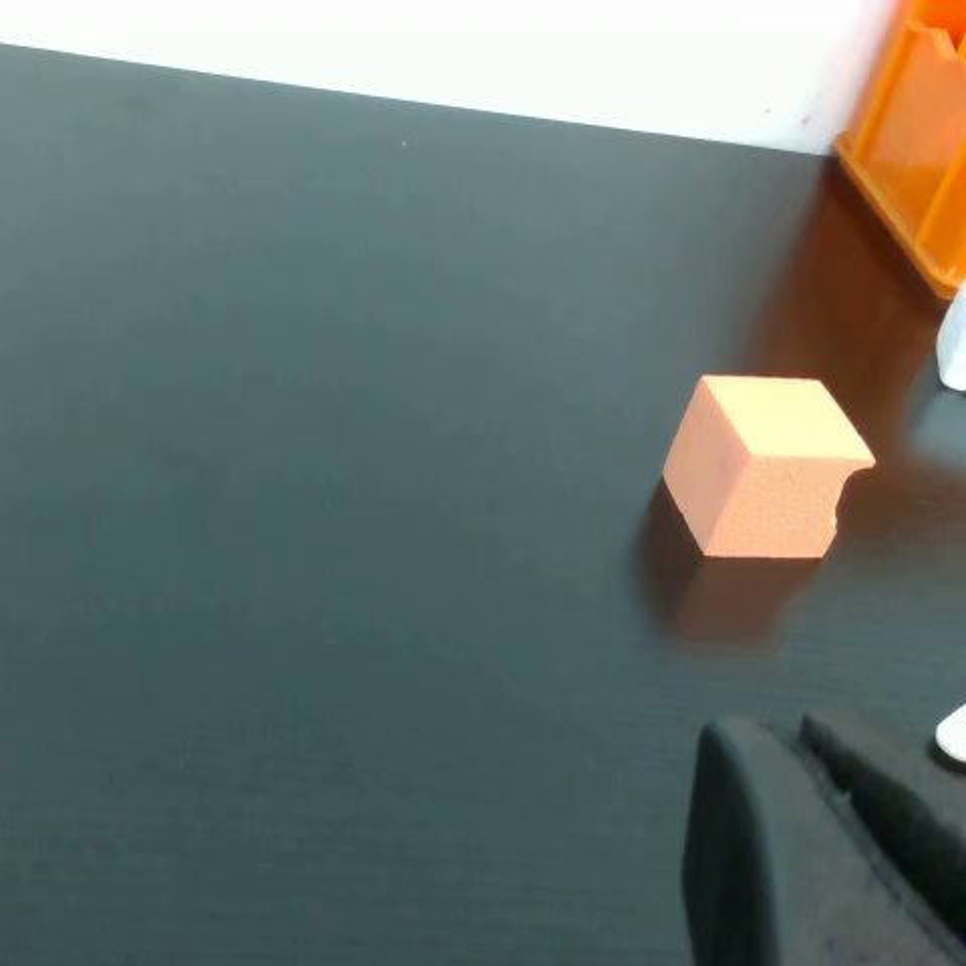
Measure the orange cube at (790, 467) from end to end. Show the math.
True size ≈ 5.3 cm
Opposite edges: (665, 465), (860, 469)
Apparent size = sqrt((860 - 665)^2 + (469 - 465)^2) = 195 px
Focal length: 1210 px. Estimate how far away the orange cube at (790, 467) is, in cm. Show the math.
Distance from the camera = focal length * true size / apparent size = 1210 * 5.3 / 195 = 32.9 cm
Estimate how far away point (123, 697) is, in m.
0.276
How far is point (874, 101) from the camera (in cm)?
55.2
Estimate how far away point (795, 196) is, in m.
0.541
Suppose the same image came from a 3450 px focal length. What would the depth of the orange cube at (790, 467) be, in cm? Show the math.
Distance from the camera = focal length * true size / apparent size = 3450 * 5.3 / 195 = 93.8 cm
